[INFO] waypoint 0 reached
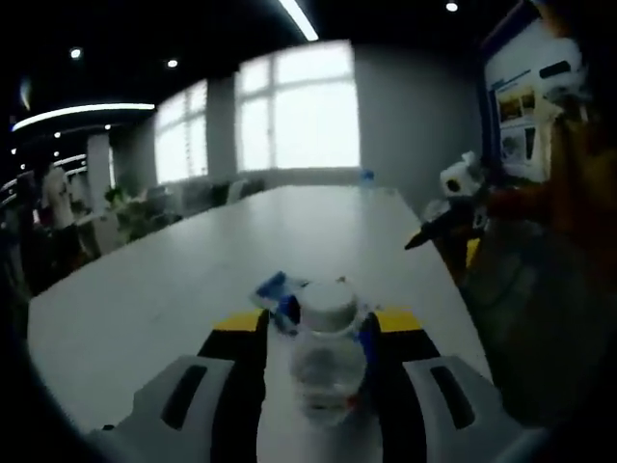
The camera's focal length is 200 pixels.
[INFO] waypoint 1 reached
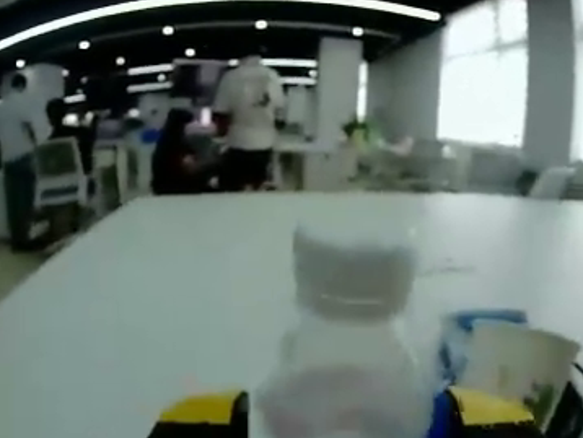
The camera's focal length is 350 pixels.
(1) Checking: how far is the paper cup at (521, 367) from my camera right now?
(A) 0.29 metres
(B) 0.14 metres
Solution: B
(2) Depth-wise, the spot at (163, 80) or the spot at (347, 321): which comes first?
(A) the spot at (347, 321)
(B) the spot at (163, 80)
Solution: A
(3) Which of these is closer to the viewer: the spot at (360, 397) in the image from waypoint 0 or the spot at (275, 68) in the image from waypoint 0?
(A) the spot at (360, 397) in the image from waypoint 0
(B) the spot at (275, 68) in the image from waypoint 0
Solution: A
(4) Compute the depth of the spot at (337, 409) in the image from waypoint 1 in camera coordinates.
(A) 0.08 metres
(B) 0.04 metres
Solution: A
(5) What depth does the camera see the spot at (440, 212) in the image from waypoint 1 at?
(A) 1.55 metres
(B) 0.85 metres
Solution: B
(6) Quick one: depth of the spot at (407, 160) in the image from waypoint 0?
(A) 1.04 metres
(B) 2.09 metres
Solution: B
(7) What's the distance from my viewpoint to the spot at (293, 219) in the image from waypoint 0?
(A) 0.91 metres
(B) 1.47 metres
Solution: A
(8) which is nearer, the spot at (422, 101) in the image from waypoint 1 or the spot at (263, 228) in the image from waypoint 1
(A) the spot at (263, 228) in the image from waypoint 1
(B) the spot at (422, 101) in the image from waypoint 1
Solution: A
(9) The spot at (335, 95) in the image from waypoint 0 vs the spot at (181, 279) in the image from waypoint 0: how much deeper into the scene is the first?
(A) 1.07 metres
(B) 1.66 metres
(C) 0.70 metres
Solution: B
